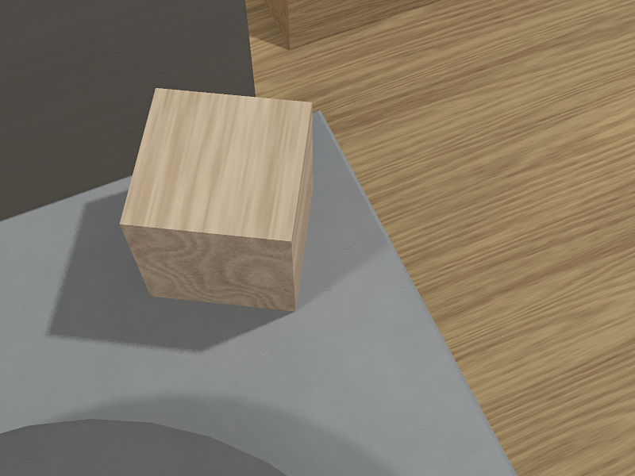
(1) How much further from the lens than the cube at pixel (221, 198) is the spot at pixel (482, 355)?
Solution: Close to 88.6 centimetres.
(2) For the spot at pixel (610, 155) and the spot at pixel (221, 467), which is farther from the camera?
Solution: The spot at pixel (610, 155) is farther.
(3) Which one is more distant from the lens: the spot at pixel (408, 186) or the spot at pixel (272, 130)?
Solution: The more distant is the spot at pixel (408, 186).
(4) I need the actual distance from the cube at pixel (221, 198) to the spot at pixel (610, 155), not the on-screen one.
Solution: approx 116.6 centimetres
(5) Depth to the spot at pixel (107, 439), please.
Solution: I'd estimate 26.1 centimetres.
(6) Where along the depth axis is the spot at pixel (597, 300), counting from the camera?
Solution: It's roughly 119.3 centimetres from the lens.
